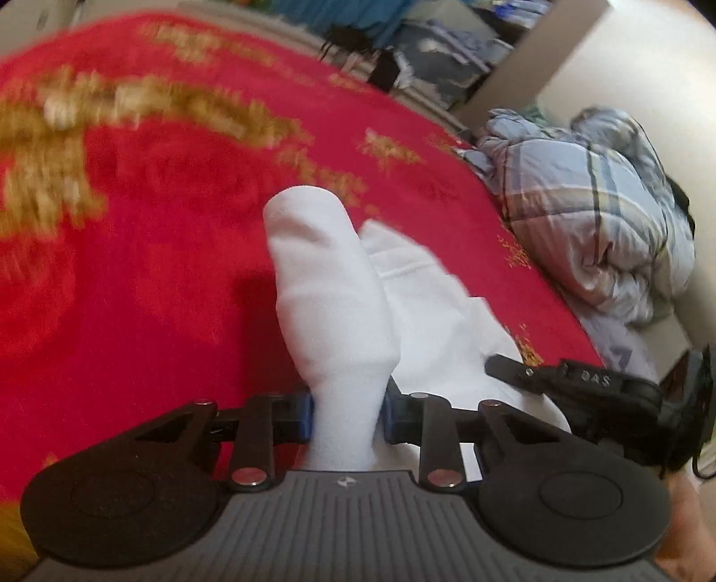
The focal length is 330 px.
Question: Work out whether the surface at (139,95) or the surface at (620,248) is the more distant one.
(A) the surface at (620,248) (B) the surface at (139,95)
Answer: A

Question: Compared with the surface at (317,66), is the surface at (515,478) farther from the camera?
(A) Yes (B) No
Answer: B

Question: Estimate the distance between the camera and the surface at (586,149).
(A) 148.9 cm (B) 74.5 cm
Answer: B

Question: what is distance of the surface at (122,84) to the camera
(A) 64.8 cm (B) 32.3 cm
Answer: B

